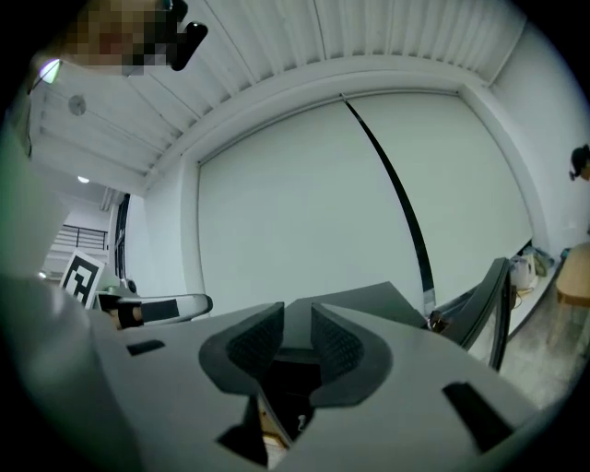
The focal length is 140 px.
Quick one: depth of pixel (283, 285) (cm)? Reply in plain English. It's roughly 93.3 centimetres from the lens.
Could you estimate how far pixel (266, 129) is from the camera (cm)? Reply in plain English. Maybe 118.6 centimetres.
I need to know which is nearer the camera, pixel (175, 209) or pixel (384, 152). Reply in plain English. That would be pixel (384, 152).
Pixel (186, 314) is less than 22 centimetres from camera, true? Yes or no? yes
Do you think pixel (343, 181) or pixel (243, 156) is closer to the camera? Reply in plain English. Pixel (343, 181) is the nearer one.
Estimate the distance that separates pixel (384, 152) and pixel (186, 314). [cm] Reply in plain English. approx 128.1 centimetres
dist pixel (175, 209) to pixel (343, 181) (cm)? Reply in plain English. The distance is about 157.4 centimetres.
